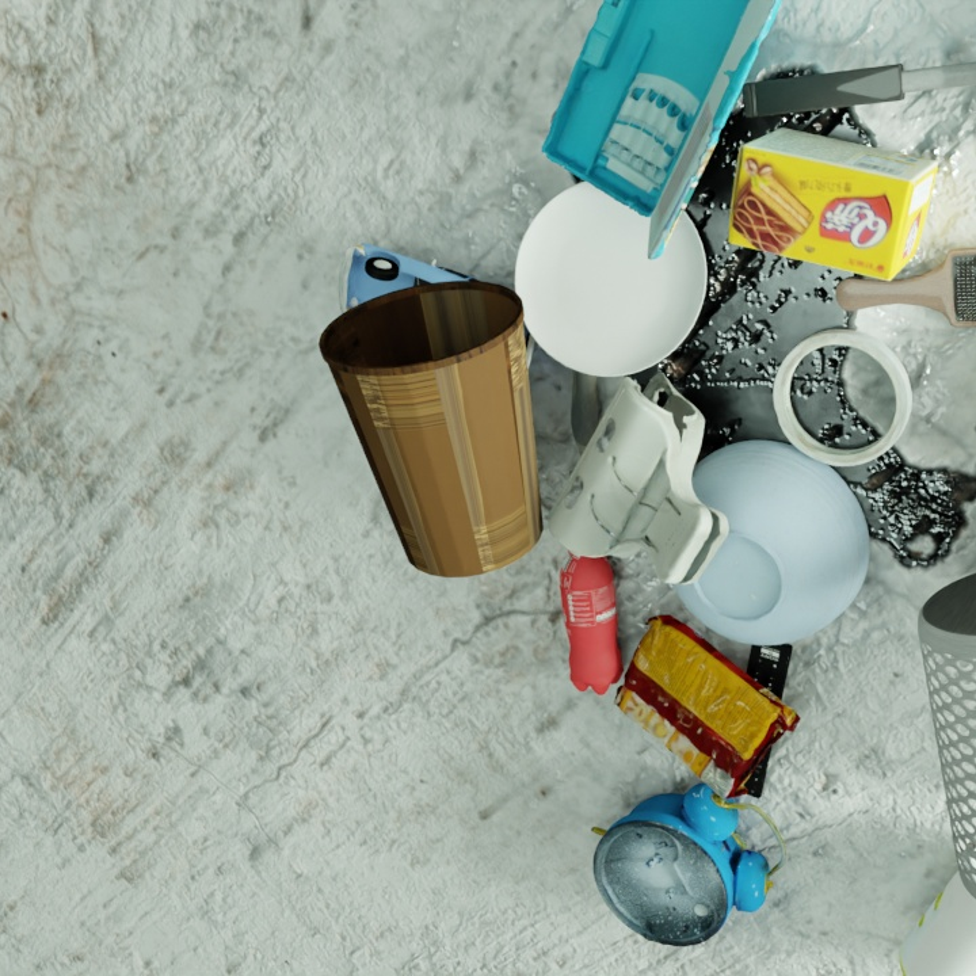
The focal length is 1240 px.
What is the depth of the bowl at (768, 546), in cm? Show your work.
Edge pixels: (771, 441), (771, 646)
Physical size ≈ 14.3 cm
Size in the image = 646 - 441 = 205 px
Depth = focal length * physical size / size in the image = 1240 * 14.3 / 205 = 86.5 cm
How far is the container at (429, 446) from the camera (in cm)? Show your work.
Edge pixels: (429, 283), (430, 575)
Physical size ≈ 19.7 cm
Size in the image = sqrt((430 - 429)^2 + (575 - 283)^2) = 292 px
Depth = focal length * physical size / size in the image = 1240 * 19.7 / 292 = 83.7 cm
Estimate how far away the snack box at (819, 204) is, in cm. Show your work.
Edge pixels: (734, 181), (924, 224)
Physical size ≈ 11.9 cm
Size in the image = sqrt((924 - 734)^2 + (224 - 181)^2) = 195 px
Depth = focal length * physical size / size in the image = 1240 * 11.9 / 195 = 75.7 cm
